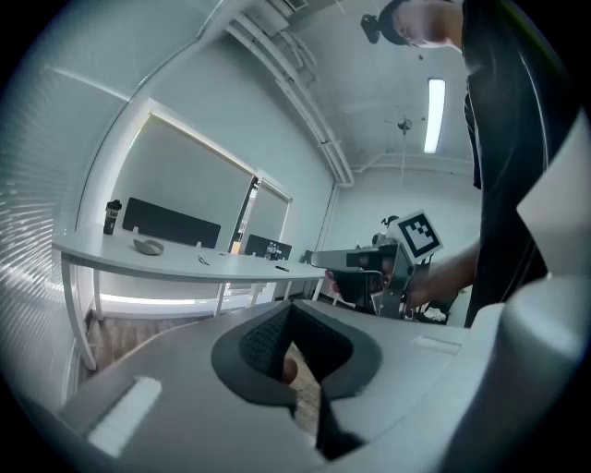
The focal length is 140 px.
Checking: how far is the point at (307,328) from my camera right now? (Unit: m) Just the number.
0.083
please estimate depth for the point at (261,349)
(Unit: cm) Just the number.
6.8
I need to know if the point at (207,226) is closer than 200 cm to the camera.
yes
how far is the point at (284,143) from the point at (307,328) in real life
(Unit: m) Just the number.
2.249
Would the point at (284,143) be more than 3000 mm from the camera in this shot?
no
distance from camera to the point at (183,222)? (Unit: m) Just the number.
0.953
